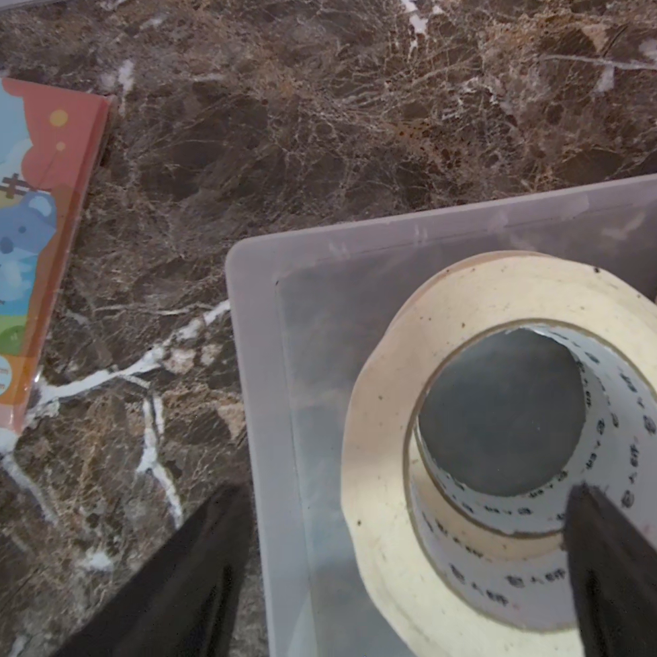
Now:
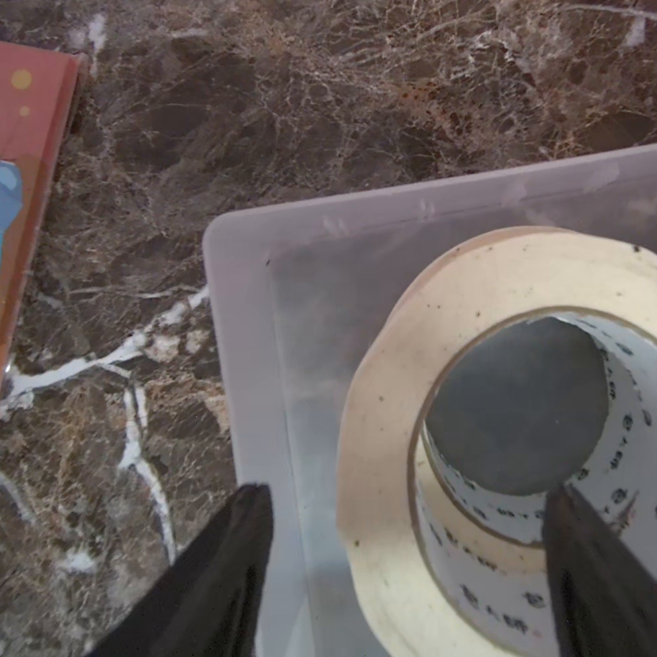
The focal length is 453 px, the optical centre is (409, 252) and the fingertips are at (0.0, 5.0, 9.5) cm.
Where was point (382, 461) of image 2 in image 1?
[380, 452]
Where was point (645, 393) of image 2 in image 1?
[612, 398]
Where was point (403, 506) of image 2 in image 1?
[399, 491]
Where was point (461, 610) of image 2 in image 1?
[449, 582]
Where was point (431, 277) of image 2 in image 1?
[423, 294]
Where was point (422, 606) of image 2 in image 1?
[415, 577]
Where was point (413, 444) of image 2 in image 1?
[408, 439]
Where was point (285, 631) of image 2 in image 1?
[289, 624]
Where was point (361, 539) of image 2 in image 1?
[363, 519]
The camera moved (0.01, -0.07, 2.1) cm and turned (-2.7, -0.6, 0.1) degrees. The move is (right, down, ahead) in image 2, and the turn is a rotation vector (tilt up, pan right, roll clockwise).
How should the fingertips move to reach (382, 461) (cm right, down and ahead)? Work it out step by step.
Same point in image 1: (380, 452)
Lens distortion: small
Corrected for the turn = (380, 452) rotated by (2.7, 0.6, -0.1) degrees = (386, 427)
Shift in y = 427 − 461 = -34 px
Pixels from centre = 427 − 252 = 175 px
Depth = (focal length × move down − pixels from centre × move ahead) / shift = (453 × (-0.07) − 175 × 2.1) / (-34) = (-31.71 − 367.5) / (-34) = -399.21 / (-34) = 11.7 cm
Right of the camera ≈ -0.7 cm
Down from the camera ≈ 5.1 cm
Offset = (right, down, depth) − fingertips = (-0.7, 5.1, 11.7) − (0.0, 5.0, 9.5) = (-0.7, 0.1, 2.2) cm
Is that point where the fingertips would close? no
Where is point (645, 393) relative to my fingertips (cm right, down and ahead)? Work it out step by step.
Same point in image 1: (612, 398)
Lens distortion: small
Corrected for the turn = (612, 398) rotated by (2.7, 0.6, -0.1) degrees = (615, 375)
Shift in x = 615 − 645 = -30 px
Pixels from centre = 615 − 409 = 206 px
Depth = (focal length × move right − pixels from centre × move ahead) / shift = (453 × 0.01 − 206 × 2.1) / (-30) = (4.53 − 432.6) / (-30) = -428.07 / (-30) = 14.3 cm
Right of the camera ≈ 7.5 cm
Down from the camera ≈ 4.2 cm
Offset = (right, down, depth) − fingertips = (7.5, 4.2, 14.3) − (0.0, 5.0, 9.5) = (7.5, -0.8, 4.8) cm
Is that point where the fingertips would close? no
